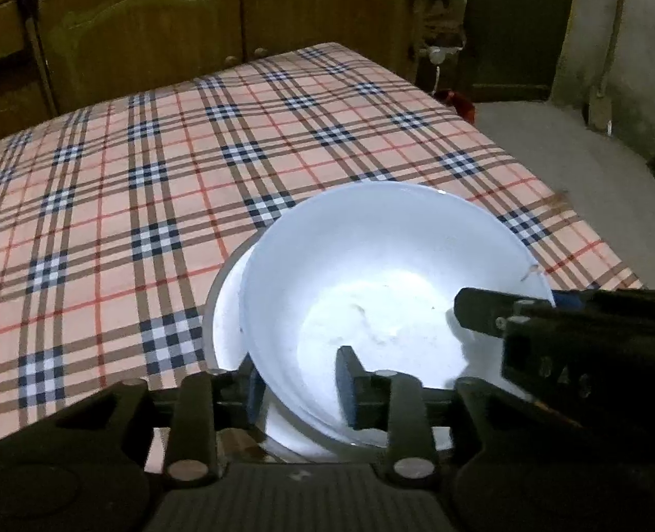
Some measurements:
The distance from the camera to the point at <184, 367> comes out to 20.8 cm.
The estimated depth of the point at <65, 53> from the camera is 47.4 cm.
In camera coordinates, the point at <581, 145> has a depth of 149.6 cm.
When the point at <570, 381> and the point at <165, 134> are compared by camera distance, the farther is the point at <165, 134>.
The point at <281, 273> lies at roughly 16.4 cm from the camera.
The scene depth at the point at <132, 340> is 21.6 cm.
